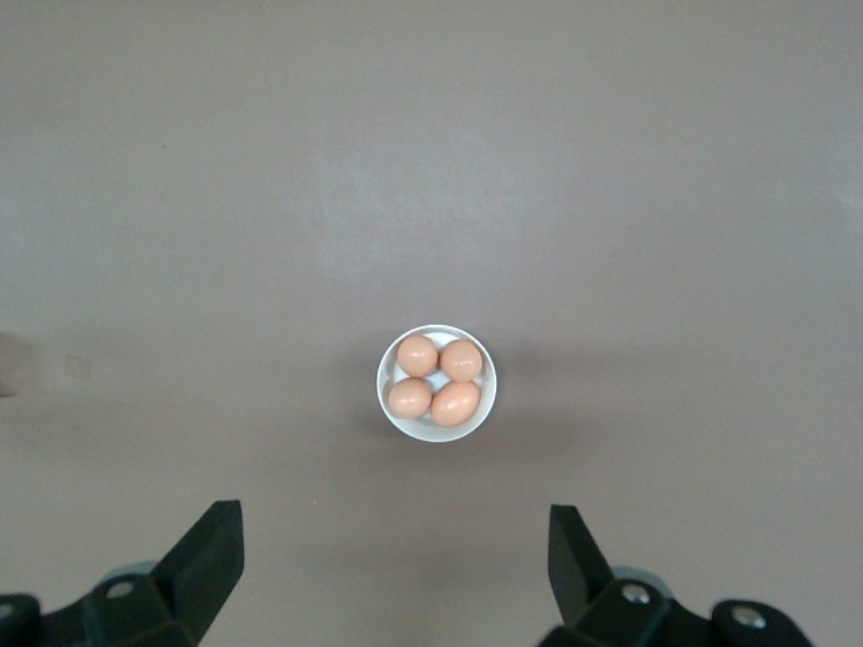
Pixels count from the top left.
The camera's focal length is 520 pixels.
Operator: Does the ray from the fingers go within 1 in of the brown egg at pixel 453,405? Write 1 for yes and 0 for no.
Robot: 0
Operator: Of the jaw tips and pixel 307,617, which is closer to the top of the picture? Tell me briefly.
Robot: The jaw tips are closer to the top edge than pixel 307,617.
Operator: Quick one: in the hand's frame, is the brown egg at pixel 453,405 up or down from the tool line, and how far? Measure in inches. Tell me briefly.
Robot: The gripper should go 2.4 in down.
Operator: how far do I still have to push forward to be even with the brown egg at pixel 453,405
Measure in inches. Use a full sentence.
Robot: The along-axis distance from the fingertips to the brown egg at pixel 453,405 works out to 13.8 in.
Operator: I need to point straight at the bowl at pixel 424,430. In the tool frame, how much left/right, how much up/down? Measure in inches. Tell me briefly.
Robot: Move the gripper 0.1 in right and 3.5 in down.
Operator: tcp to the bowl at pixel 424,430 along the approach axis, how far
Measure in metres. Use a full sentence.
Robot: The forward offset of the bowl at pixel 424,430 from the gripper's fingertips along the gripper's pointing direction is 0.357 m.
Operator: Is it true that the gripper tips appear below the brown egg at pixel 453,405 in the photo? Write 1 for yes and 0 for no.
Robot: 1.
